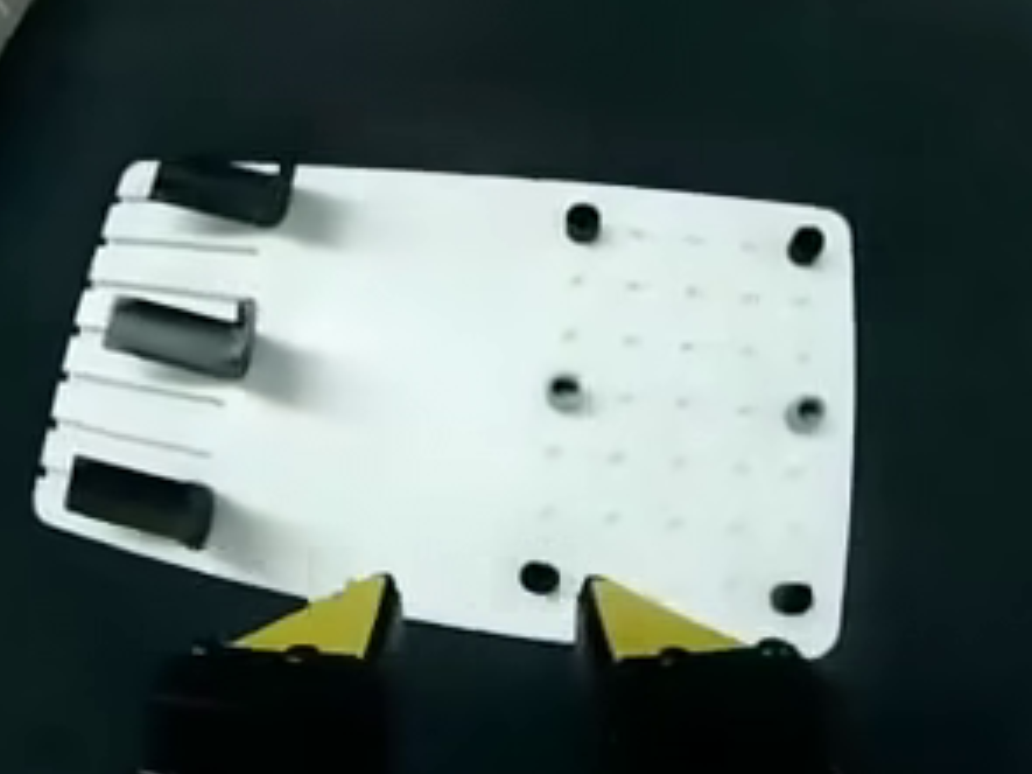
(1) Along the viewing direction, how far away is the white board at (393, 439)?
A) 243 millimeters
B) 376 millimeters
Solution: A
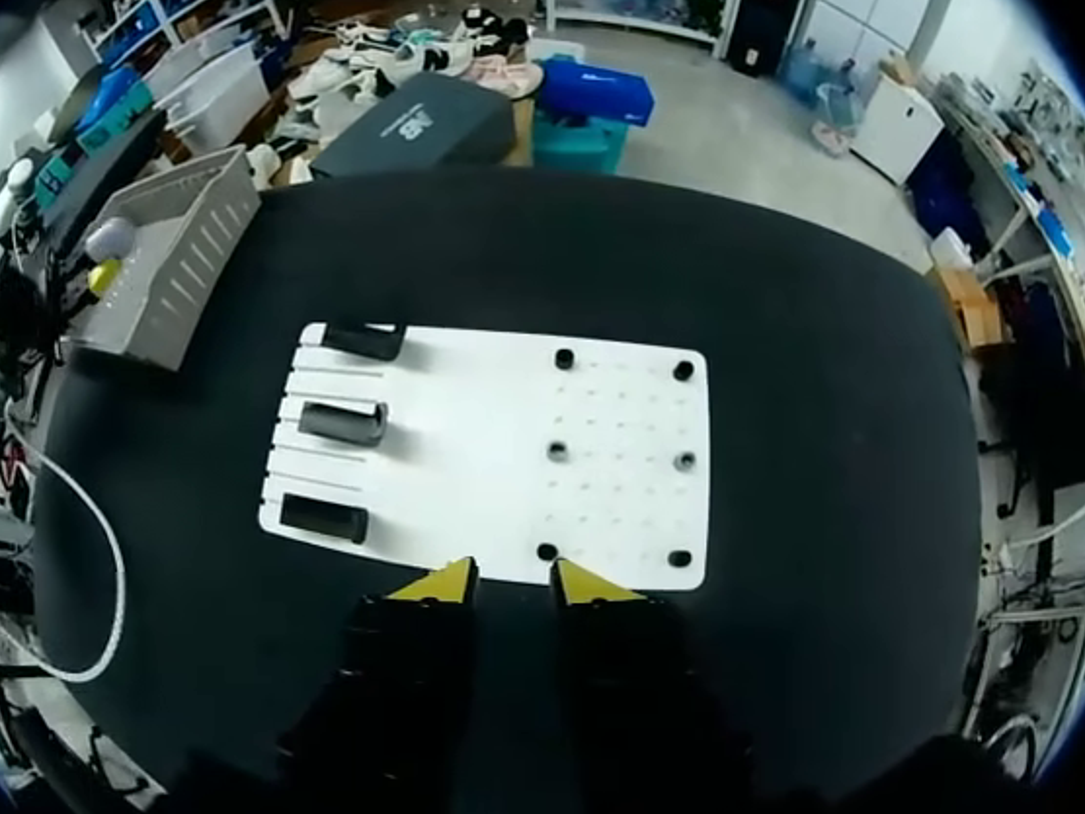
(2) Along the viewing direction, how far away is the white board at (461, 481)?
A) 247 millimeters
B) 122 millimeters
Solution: A
